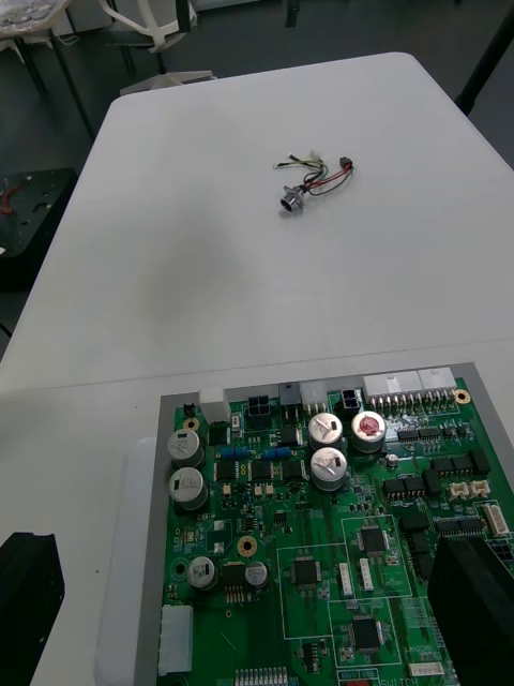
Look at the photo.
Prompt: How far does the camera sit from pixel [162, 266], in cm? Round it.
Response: 59 cm

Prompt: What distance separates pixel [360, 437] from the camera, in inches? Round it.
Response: 8 in

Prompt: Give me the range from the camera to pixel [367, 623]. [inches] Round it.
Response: 7 in

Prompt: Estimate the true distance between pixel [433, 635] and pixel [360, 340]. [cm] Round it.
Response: 31 cm

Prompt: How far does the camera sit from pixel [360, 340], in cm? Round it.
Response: 46 cm

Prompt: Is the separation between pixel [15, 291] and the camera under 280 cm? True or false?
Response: True

